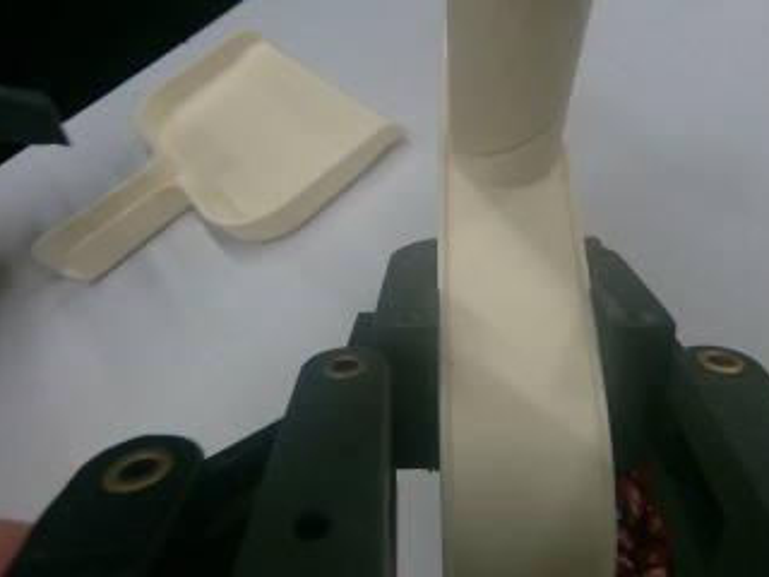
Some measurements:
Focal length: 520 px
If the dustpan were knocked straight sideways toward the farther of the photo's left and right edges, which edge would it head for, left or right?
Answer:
Right
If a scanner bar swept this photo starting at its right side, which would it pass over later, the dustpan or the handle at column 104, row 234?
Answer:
The handle
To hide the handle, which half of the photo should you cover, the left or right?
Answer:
Left
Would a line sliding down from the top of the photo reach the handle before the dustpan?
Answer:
No
